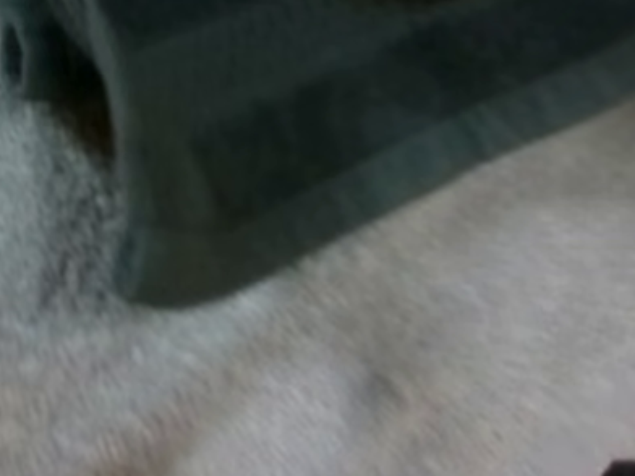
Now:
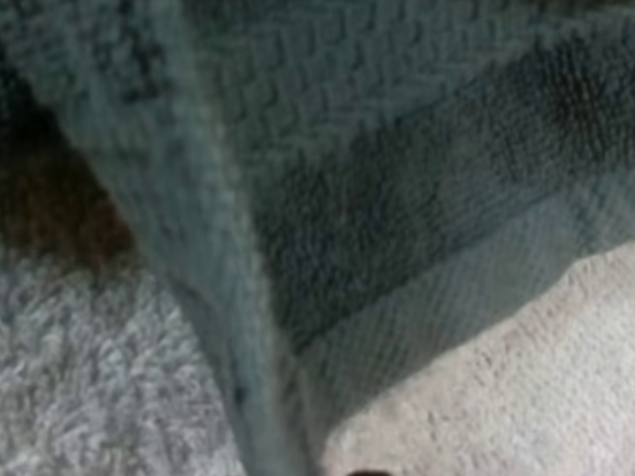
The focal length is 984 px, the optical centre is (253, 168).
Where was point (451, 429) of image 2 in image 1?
[391, 262]
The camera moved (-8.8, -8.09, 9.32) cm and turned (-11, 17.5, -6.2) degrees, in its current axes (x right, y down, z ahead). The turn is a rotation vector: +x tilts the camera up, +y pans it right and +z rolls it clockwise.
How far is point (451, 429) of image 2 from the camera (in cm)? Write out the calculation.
Same point in image 1: (391, 262)
Lens distortion: small
Without the rotation = (391, 262) rotated by (11, -17.5, 6.2) degrees = (87, 69)
Shift in x = 87 - 451 = -364 px
Pixels from centre = 87 - 253 = -166 px
Depth = (focal length * move right - pixels from centre * move ahead) / shift = (984 * (-8.8) - (-166) * 9.32) / (-364) = (-8659.2 - (-1547.12)) / (-364) = -7112.08 / (-364) = 19.5 cm
